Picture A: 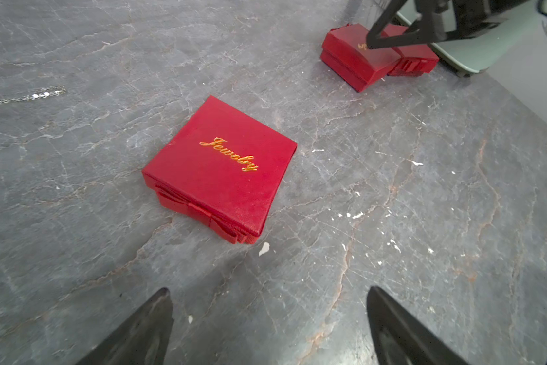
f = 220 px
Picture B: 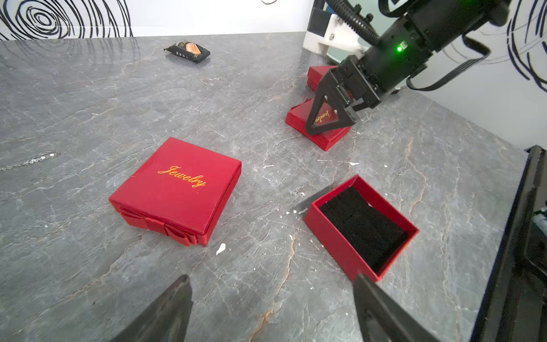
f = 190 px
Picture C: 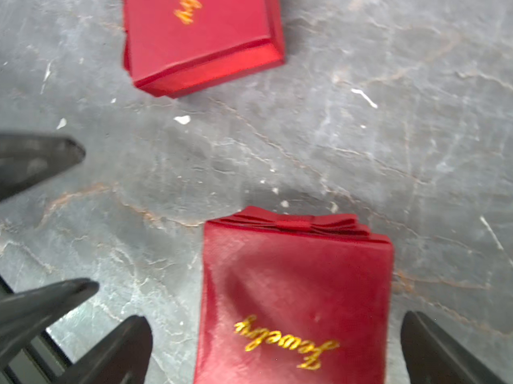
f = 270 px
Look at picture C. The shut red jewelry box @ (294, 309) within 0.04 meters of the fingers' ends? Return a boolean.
True

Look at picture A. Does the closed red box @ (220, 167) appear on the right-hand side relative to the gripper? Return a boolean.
False

